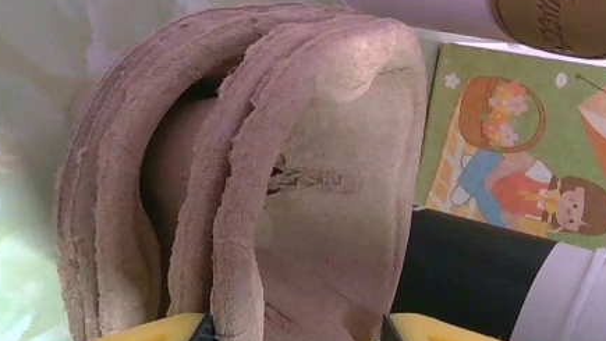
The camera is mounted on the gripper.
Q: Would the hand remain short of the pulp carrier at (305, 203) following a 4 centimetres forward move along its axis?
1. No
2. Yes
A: 2.
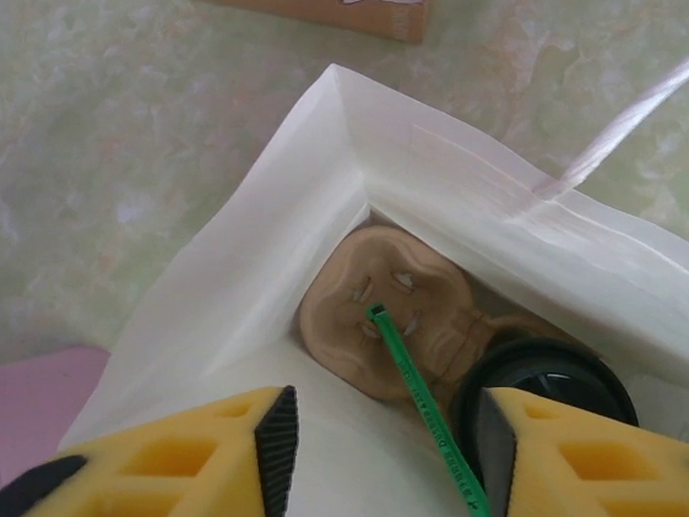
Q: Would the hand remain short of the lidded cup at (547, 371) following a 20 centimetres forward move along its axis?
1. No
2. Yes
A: 1.
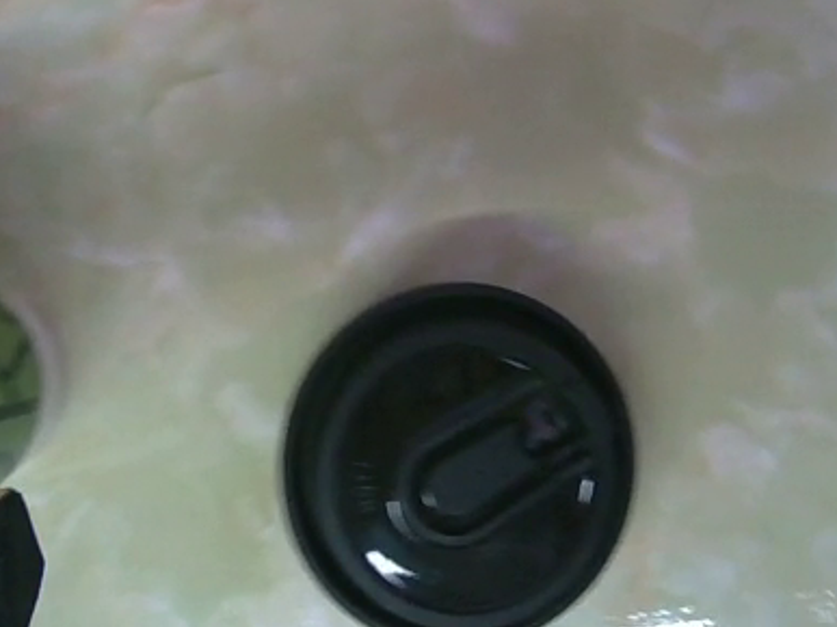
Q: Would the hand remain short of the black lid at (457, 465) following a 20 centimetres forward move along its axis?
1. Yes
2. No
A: 2.
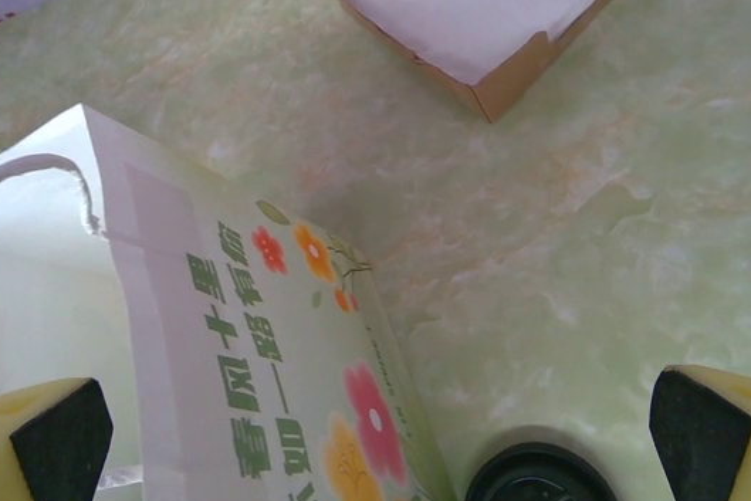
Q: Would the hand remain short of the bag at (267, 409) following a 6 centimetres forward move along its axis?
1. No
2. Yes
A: 2.
